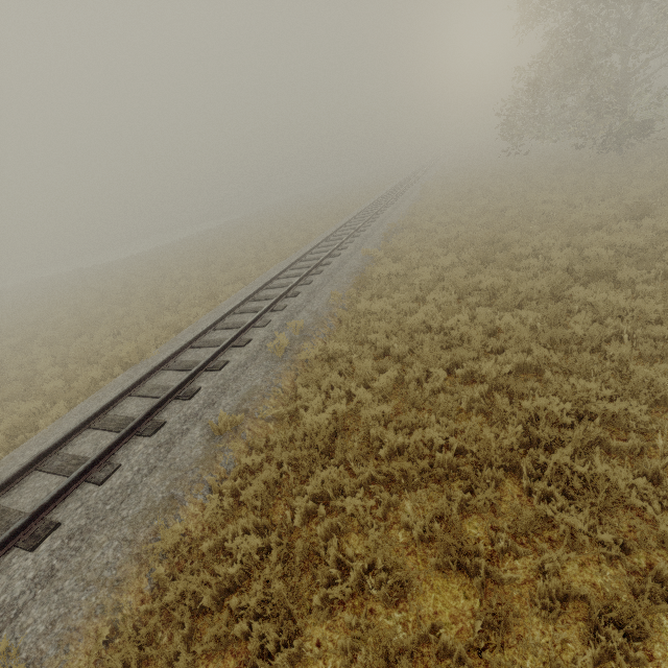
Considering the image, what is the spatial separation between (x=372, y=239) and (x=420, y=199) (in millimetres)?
10645

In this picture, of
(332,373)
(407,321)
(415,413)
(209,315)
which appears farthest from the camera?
(209,315)

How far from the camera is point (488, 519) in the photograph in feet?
14.0

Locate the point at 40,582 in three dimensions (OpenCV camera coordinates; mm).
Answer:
(-3873, 3281, 4402)

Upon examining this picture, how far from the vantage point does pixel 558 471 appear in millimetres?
4641

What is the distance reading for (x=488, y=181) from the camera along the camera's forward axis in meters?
24.1

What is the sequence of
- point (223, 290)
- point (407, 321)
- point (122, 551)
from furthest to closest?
point (223, 290)
point (407, 321)
point (122, 551)

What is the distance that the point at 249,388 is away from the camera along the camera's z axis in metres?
7.41

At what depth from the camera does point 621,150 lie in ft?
71.3

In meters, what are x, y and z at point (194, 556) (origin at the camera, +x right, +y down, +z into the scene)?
(-1.98, 3.17, 4.75)

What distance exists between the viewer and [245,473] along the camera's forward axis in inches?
221

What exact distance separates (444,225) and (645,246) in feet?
29.4

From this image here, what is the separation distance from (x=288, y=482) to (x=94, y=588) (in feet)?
9.02

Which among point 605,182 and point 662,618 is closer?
point 662,618

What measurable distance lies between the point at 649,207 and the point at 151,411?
16.2m

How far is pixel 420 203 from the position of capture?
22328 millimetres

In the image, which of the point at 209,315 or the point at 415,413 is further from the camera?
the point at 209,315

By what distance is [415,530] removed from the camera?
414 cm

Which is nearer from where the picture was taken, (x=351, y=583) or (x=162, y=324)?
(x=351, y=583)

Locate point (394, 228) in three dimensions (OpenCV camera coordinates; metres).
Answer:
(3.31, -5.84, 18.42)

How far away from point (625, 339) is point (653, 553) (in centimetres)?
395
